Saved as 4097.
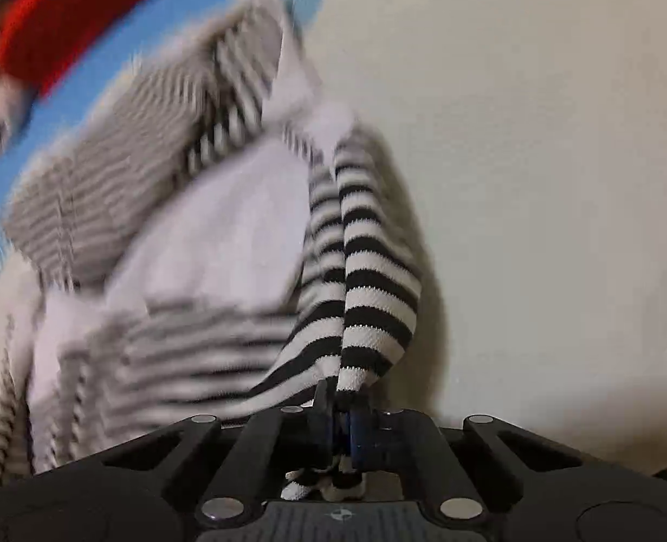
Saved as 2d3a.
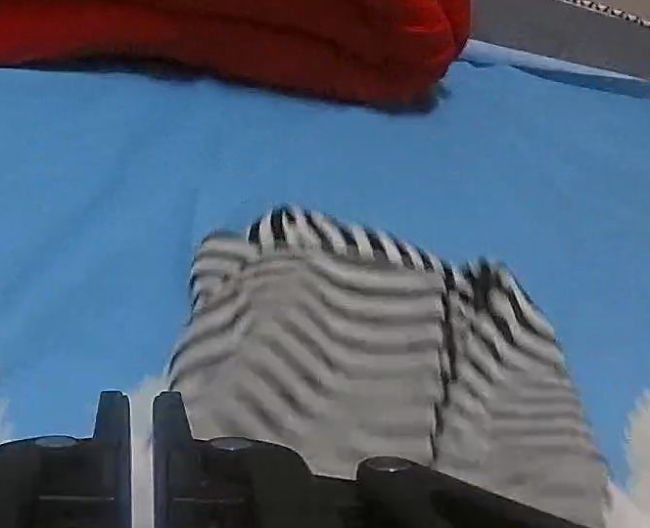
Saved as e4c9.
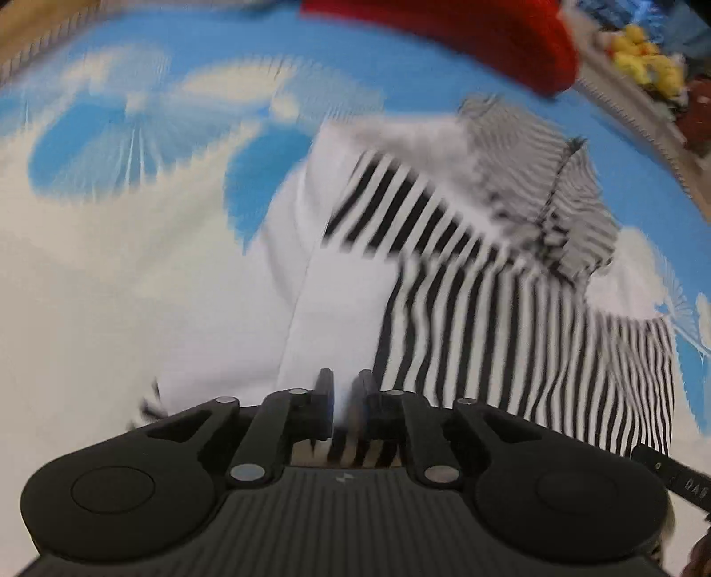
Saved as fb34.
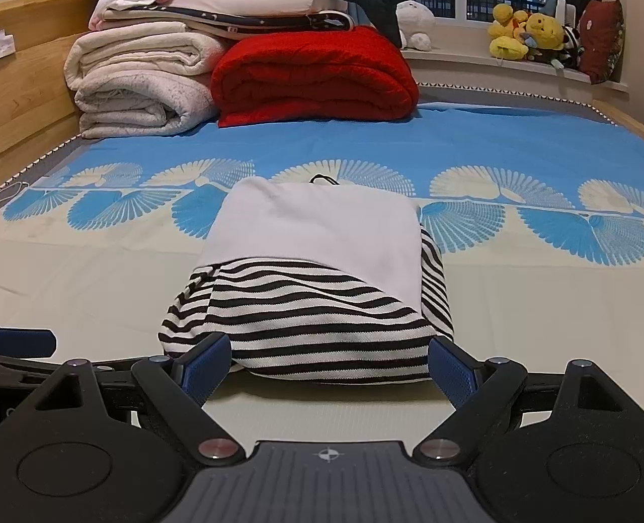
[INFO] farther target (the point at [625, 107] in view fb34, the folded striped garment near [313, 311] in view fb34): the point at [625, 107] in view fb34
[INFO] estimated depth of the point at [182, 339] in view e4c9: 18.6 centimeters
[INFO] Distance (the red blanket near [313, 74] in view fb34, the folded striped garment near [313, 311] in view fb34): 79.8 centimeters
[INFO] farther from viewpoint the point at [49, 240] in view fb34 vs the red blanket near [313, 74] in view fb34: the red blanket near [313, 74] in view fb34
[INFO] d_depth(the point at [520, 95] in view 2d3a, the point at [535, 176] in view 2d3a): 13.2 centimeters
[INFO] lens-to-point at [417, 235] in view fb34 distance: 39.7 centimeters
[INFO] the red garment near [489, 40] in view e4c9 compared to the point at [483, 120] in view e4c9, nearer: the point at [483, 120] in view e4c9
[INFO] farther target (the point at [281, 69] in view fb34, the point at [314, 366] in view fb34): the point at [281, 69] in view fb34
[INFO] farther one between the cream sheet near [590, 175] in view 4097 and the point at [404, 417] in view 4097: the cream sheet near [590, 175] in view 4097
